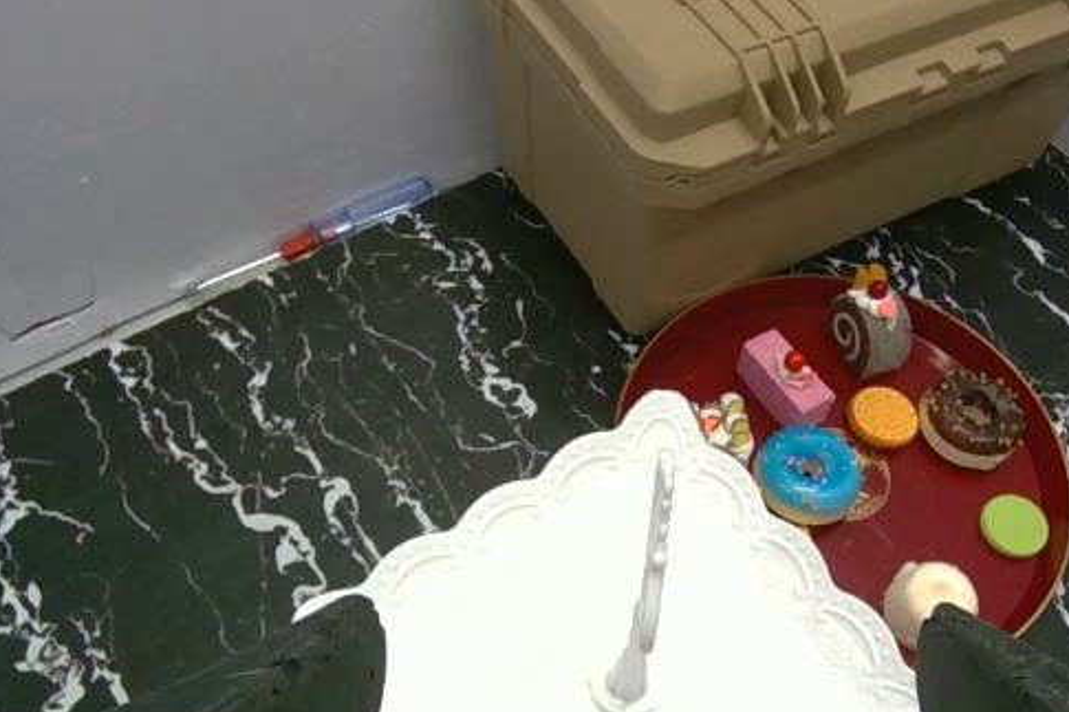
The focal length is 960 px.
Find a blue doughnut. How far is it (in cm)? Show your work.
Location: (805, 461)
Edge pixels: (807, 428), (807, 521)
Apparent span = 521 − 428 = 93 px
True span ≈ 6.1 cm
Depth = focal length × true span ÷ apparent span = 960 × 6.1 ÷ 93 = 63.0 cm
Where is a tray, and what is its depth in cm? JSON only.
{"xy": [922, 527], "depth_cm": 61.9}
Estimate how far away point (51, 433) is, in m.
0.585
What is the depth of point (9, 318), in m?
0.598
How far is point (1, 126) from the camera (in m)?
0.516
